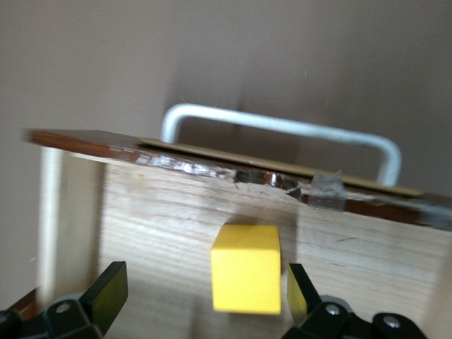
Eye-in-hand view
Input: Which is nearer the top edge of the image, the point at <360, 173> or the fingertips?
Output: The point at <360, 173> is nearer the top of the image than the fingertips.
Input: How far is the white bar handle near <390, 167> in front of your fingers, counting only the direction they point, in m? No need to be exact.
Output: 0.03 meters or so.
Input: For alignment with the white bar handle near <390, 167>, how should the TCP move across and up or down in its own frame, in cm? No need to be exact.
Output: Go 12 centimeters right and 6 centimeters up.
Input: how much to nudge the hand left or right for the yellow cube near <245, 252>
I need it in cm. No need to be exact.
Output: Roughly 2 centimeters right.
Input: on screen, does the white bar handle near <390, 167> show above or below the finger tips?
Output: In the 2D image, the white bar handle near <390, 167> is above the finger tips.
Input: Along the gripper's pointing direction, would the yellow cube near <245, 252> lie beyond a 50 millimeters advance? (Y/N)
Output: N
